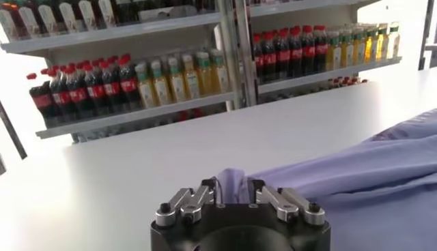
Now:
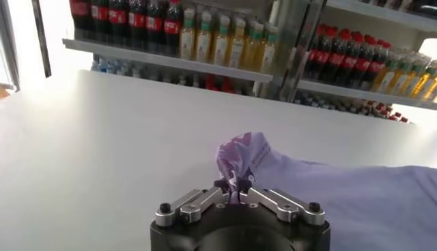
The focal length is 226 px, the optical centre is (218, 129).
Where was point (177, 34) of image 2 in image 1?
[136, 89]
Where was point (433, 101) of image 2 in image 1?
[388, 57]
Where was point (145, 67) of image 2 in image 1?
[121, 129]
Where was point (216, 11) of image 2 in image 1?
[166, 57]
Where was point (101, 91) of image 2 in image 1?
[62, 163]
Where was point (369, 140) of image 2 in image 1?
[315, 113]
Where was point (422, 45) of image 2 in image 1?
[357, 15]
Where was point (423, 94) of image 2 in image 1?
[375, 55]
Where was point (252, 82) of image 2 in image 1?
[220, 103]
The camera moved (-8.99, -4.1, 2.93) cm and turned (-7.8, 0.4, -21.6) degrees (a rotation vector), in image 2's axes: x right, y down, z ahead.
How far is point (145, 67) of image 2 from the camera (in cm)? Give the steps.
Match in image 1: (121, 129)
Lens distortion: small
Without the rotation = (121, 129) rotated by (7.8, -0.4, 21.6) degrees = (130, 62)
Parallax in x = 130 - 145 = -15 px
Pixels from centre = 130 - 218 = -88 px
Depth = (focal length * move right - pixels from centre * move ahead) / parallax = (226 * (-8.99) - (-88) * 2.93) / (-15) = (-2031.74 - (-257.84)) / (-15) = -1773.9 / (-15) = 118.3 cm
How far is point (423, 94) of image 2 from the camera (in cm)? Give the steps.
Match in image 1: (375, 55)
Lens distortion: small
Without the rotation = (375, 55) rotated by (7.8, -0.4, 21.6) degrees = (401, 87)
Parallax in x = 401 - 423 = -22 px
Pixels from centre = 401 - 218 = 183 px
Depth = (focal length * move right - pixels from centre * move ahead) / parallax = (226 * (-8.99) - 183 * 2.93) / (-22) = (-2031.74 - 536.19) / (-22) = -2567.93 / (-22) = 116.7 cm
